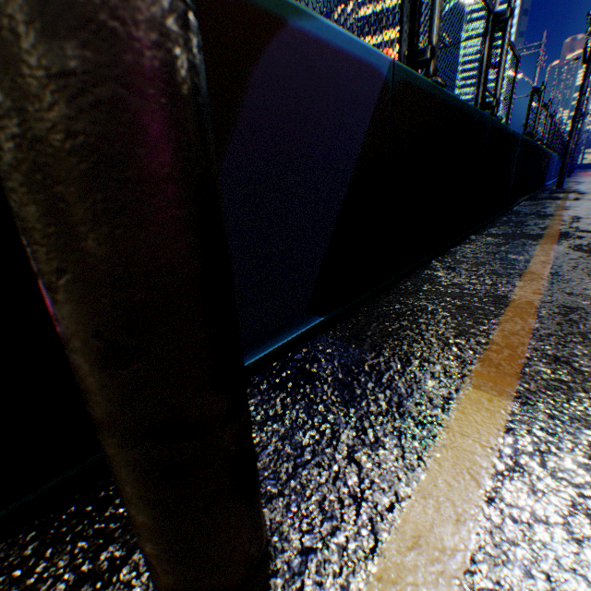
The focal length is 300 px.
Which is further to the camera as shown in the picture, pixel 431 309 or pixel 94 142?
pixel 431 309

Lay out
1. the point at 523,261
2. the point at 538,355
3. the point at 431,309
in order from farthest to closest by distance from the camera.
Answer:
the point at 523,261 > the point at 431,309 > the point at 538,355

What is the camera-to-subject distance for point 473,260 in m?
2.57

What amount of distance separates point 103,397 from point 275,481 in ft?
1.96

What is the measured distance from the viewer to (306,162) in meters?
1.35

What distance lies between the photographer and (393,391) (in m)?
1.06

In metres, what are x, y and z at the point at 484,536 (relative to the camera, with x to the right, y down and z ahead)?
(0.40, 0.51, 0.62)

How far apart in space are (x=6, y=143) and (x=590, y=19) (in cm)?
1517

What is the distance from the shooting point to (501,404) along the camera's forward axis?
0.97 meters

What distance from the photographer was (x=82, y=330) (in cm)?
29

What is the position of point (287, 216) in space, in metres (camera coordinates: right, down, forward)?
(-0.04, -0.35, 1.33)

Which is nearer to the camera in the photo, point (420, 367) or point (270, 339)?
point (420, 367)

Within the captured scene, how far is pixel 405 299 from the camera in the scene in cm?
184

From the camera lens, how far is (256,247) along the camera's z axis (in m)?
1.22

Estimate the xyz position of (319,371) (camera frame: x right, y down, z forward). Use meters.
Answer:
(0.10, 0.31, 1.19)

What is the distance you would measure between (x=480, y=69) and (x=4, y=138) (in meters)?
5.36

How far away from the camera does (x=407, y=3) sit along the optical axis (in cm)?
215

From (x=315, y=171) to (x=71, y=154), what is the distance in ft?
4.26

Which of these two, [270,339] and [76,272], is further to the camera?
[270,339]

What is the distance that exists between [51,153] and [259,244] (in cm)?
101

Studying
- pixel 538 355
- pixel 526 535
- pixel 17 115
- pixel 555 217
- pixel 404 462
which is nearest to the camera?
pixel 17 115

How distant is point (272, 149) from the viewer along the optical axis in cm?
119

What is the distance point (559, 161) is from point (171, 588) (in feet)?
87.3
